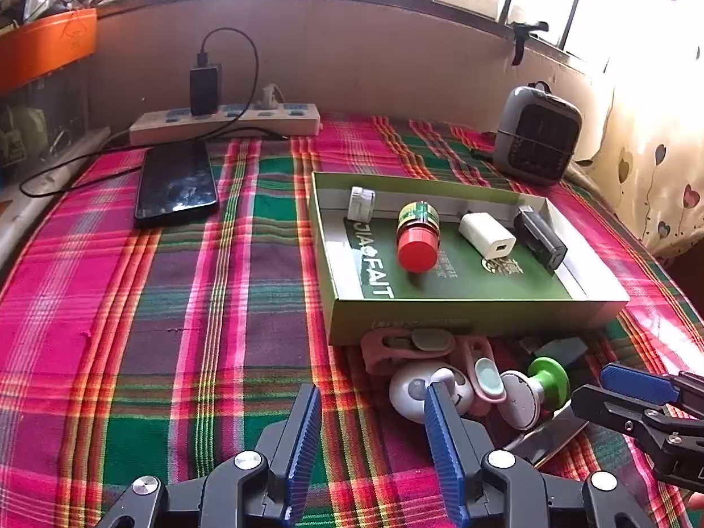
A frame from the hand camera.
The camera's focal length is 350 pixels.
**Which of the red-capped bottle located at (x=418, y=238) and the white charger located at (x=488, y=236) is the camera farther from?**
white charger

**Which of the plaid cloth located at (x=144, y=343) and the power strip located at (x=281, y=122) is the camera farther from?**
power strip

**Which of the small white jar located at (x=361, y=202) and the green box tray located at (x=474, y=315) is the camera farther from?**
small white jar

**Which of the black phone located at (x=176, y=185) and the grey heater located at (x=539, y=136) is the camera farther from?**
grey heater

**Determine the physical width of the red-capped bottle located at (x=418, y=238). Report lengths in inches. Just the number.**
1.2

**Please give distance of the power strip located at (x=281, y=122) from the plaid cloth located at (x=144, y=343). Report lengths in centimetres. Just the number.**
33.1

